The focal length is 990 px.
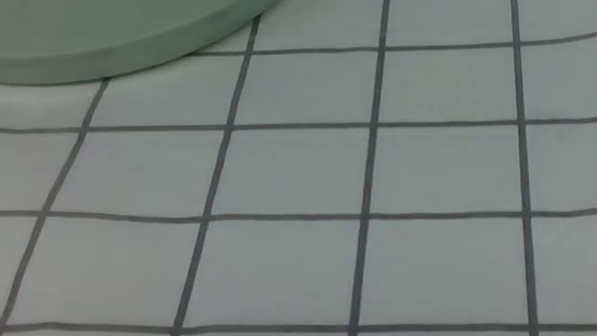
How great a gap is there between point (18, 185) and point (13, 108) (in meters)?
0.039

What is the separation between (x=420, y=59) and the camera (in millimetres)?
341

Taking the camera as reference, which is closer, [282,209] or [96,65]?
[282,209]

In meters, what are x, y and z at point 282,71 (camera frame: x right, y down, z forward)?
(-0.005, -0.033, 0.348)

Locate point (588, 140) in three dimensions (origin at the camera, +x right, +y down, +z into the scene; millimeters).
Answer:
(90, -9, 301)

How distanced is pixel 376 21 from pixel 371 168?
0.245 feet

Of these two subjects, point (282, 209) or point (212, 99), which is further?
point (212, 99)

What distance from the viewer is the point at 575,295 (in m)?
0.262

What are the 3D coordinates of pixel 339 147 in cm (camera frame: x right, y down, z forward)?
(1.3, -0.6, 31.6)

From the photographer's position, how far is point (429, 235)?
0.936 ft

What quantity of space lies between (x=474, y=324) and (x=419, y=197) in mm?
49

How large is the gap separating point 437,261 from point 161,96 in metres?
0.121

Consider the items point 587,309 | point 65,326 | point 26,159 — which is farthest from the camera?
point 26,159

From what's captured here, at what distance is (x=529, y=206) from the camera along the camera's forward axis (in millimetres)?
286

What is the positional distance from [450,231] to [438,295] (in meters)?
0.023

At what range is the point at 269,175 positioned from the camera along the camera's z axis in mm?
313

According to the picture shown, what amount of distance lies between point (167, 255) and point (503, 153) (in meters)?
0.105

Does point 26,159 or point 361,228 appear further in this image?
point 26,159

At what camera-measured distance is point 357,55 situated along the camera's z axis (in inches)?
13.68

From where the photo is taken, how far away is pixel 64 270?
298 mm

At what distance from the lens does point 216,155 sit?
322 millimetres

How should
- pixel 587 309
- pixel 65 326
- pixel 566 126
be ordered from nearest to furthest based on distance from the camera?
pixel 587 309 → pixel 65 326 → pixel 566 126

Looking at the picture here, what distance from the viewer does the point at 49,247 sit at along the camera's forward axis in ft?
1.002
